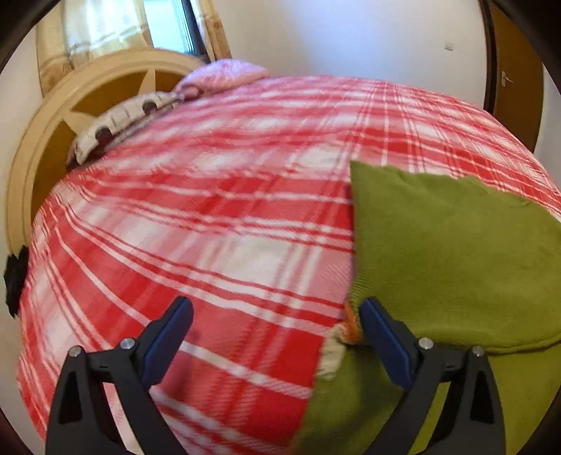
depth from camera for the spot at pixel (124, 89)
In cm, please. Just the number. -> 79.2
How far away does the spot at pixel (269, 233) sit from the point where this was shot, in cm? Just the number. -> 17.6
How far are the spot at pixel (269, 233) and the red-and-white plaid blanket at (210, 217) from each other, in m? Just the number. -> 0.068
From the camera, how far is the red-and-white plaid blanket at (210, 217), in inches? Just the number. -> 8.1
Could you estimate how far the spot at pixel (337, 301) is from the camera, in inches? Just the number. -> 5.0
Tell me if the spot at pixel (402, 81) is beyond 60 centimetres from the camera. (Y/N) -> Y
